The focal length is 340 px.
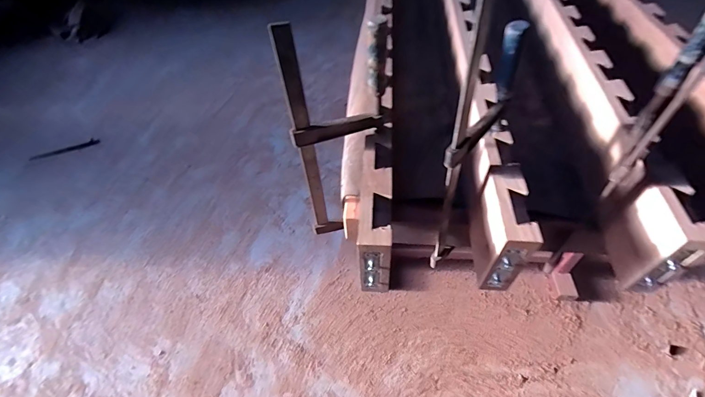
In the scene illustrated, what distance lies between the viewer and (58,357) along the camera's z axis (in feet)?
4.132

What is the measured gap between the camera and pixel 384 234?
488 millimetres

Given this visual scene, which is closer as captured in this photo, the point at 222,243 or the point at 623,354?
the point at 623,354

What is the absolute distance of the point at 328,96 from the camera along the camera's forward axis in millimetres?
2143

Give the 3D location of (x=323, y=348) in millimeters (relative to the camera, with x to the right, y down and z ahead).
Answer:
(-109, 559, 1272)

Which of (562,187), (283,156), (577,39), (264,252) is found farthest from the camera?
(283,156)

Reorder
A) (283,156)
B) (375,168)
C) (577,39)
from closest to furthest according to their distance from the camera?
1. (375,168)
2. (577,39)
3. (283,156)

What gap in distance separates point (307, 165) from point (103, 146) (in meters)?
2.023

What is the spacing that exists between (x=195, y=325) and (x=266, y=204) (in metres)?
0.632

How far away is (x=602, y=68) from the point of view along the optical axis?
0.702 meters

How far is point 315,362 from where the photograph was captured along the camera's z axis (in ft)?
4.072

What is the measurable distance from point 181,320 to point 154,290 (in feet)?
0.720

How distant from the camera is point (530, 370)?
116.8cm

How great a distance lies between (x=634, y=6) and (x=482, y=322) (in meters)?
1.053

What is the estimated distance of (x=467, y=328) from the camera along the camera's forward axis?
126.9 cm

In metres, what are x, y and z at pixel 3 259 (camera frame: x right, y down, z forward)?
(-1.554, 0.273, 1.516)

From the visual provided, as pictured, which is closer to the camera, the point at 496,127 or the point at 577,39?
the point at 496,127

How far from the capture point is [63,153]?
1900 mm

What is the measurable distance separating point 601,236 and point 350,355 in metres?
0.923

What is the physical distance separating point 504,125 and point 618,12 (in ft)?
2.093

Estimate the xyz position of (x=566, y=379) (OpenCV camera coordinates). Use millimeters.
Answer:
(716, 606, 1142)

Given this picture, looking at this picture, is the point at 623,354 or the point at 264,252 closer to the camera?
the point at 623,354

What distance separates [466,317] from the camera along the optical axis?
1.295 meters
